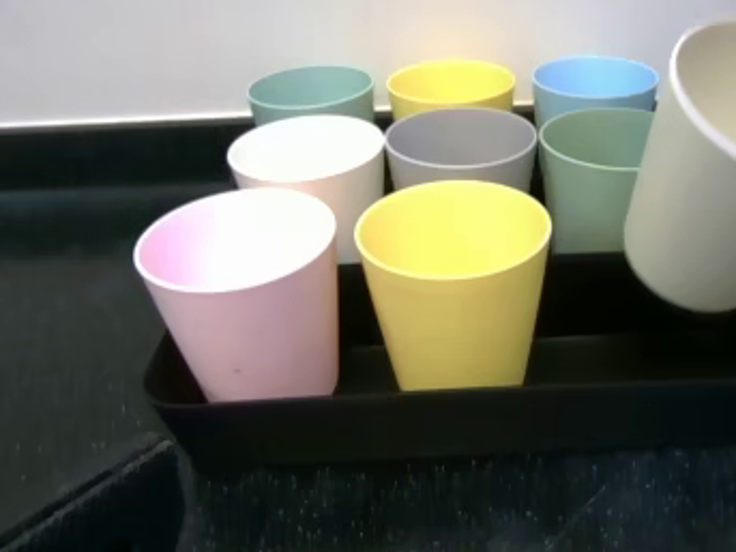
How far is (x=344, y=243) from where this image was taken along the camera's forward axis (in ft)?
1.150

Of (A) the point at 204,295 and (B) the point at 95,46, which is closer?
(A) the point at 204,295

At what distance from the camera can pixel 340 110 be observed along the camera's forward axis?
0.403 metres

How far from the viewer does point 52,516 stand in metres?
0.079

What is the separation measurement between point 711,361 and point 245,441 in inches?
8.47

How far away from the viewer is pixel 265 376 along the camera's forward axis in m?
0.273

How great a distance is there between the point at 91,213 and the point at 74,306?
115mm

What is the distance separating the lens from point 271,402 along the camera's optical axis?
0.269 metres

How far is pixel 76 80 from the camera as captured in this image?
1.669 feet

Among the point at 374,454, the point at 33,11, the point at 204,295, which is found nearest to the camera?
the point at 204,295

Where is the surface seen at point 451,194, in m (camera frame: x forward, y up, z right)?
(0.291, 0.034, 0.036)

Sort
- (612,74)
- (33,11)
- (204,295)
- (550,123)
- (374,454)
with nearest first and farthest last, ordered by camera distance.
(204,295)
(374,454)
(550,123)
(612,74)
(33,11)

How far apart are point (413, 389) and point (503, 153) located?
14.5cm

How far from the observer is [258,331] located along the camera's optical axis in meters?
0.260

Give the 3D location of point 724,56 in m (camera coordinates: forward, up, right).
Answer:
(0.206, 0.070, 0.113)

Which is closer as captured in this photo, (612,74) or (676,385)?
(676,385)

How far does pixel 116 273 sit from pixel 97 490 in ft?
1.252

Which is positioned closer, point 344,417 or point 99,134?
point 344,417

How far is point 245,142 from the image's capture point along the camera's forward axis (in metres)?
0.358

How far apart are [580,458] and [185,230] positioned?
18.4 centimetres

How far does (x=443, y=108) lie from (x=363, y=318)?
118mm

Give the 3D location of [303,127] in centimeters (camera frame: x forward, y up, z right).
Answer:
(36.7, 7.6, -3.1)

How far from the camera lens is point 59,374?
368 mm
